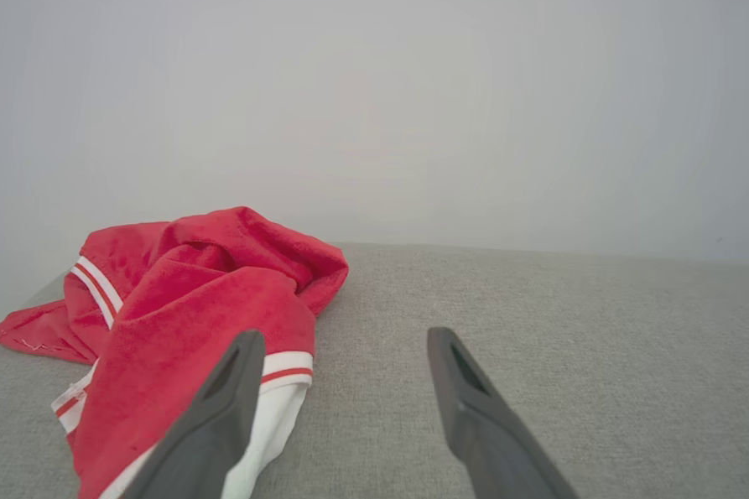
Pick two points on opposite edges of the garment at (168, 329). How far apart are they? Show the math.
Real size: about 18.5 cm
Edge pixels: (79, 498), (232, 209)
Size in pixels = sqrt((232 - 79)^2 + (498 - 209)^2) = 327 px
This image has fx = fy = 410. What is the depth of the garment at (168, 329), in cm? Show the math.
Depth = focal length * real size / size in pixels = 410 * 18.5 / 327 = 23.2 cm
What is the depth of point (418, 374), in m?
0.26
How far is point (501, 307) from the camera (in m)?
0.33
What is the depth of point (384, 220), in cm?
63.4
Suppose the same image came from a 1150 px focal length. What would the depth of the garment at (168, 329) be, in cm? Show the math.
Depth = focal length * real size / size in pixels = 1150 * 18.5 / 327 = 65.1 cm
